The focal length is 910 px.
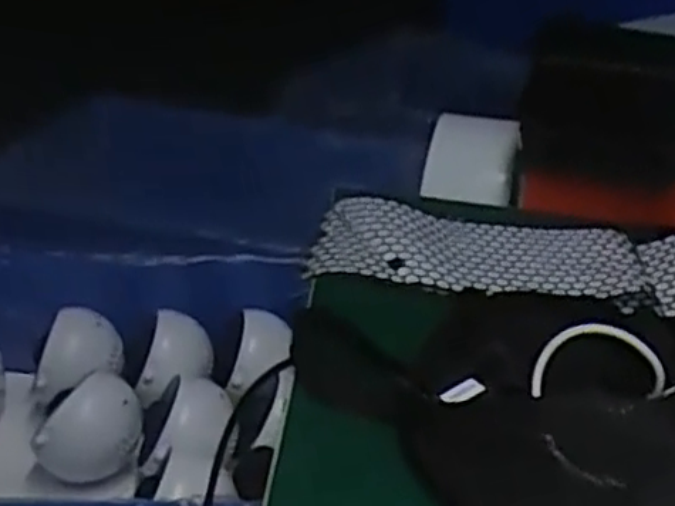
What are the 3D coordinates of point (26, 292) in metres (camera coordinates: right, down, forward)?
(-0.348, 0.044, 1.002)

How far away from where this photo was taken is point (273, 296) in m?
1.055

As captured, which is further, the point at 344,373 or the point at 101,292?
the point at 101,292

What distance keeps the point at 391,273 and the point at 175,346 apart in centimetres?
42.5

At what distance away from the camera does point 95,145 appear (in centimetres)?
108.6

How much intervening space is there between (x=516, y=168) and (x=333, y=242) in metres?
0.226

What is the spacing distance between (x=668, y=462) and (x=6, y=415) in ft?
2.454

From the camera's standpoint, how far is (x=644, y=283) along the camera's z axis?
656 millimetres

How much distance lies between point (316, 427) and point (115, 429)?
1.431 ft

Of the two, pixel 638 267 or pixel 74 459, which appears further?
pixel 74 459

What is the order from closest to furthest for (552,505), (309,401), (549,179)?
(552,505) → (309,401) → (549,179)

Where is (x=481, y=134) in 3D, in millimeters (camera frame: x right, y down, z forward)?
(136, -113, 868)

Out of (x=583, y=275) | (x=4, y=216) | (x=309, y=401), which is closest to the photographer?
(x=309, y=401)

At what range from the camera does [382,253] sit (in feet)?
2.207

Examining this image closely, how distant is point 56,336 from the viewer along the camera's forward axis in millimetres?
983

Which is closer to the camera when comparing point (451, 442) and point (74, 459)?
point (451, 442)

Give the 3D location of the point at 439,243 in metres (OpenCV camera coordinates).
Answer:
(0.077, -0.007, 0.685)

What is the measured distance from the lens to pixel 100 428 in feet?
2.894

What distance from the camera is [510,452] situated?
0.449 m

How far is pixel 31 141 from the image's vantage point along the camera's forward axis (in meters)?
1.082

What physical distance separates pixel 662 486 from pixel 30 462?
705mm

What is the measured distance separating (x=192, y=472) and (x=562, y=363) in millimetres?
471

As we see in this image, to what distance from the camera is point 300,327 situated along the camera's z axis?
58.9cm
